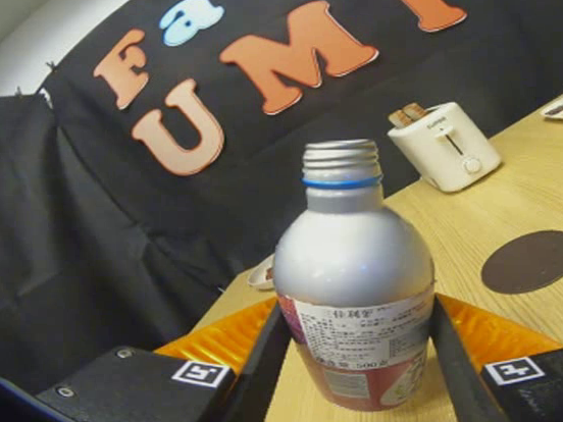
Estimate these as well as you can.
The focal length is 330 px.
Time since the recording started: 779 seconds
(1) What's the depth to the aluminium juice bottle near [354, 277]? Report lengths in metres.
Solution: 0.102
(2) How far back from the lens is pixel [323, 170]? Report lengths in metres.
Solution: 0.107
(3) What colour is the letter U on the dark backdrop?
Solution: The letter U is orange.
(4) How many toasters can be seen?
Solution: There is one toaster in view.
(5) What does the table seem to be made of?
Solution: The table seems to be made of light-coloured wood.
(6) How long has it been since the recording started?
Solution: It has been 779 seconds since the recording started.
